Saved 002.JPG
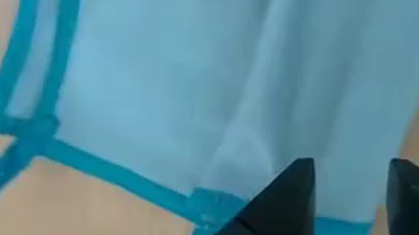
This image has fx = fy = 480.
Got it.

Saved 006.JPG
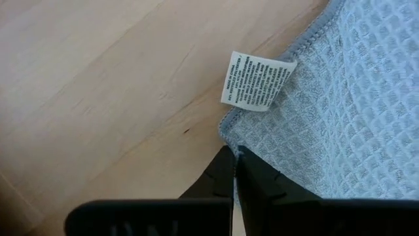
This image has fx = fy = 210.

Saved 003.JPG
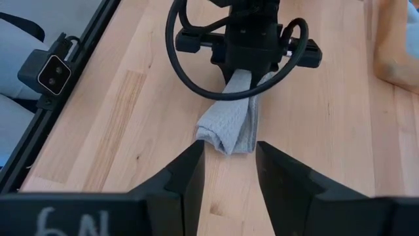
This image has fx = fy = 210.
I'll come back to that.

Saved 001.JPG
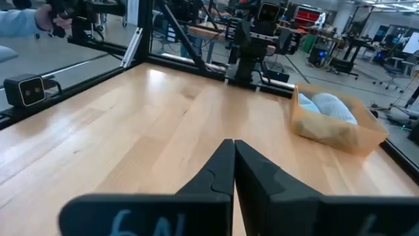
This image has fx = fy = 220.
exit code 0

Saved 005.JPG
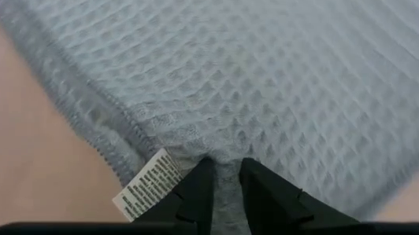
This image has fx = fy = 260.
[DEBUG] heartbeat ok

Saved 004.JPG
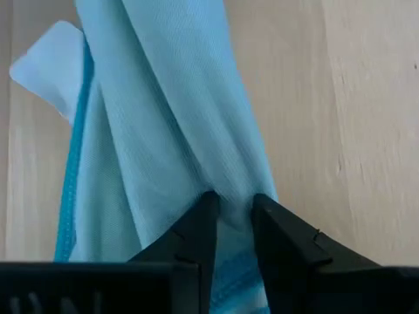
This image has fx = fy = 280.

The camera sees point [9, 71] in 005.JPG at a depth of 4.7 inches.
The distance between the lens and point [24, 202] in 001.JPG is 9.2 inches.
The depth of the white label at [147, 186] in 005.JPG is 4.5 inches.
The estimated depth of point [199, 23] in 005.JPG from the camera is 5.3 inches.
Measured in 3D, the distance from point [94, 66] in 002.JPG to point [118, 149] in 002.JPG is 1.1 inches.
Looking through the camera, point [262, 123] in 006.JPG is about 4.1 inches away.
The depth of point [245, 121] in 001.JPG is 20.6 inches.
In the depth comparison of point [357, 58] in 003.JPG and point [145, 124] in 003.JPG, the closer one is point [145, 124] in 003.JPG.
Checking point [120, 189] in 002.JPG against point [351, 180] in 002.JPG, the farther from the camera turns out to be point [120, 189] in 002.JPG.
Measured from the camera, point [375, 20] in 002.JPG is 5.4 inches away.
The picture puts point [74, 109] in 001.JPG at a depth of 16.5 inches.
